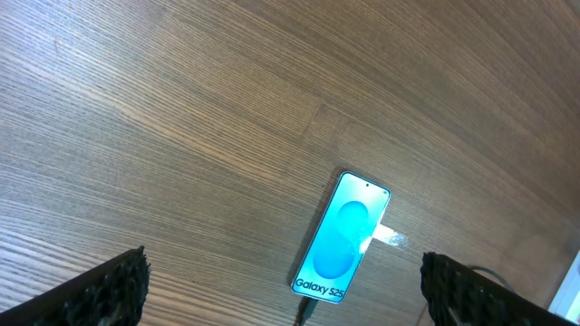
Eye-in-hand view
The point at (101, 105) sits 9.7 inches from the camera.
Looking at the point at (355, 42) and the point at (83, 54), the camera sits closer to the point at (83, 54).
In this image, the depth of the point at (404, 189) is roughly 14.0 inches.
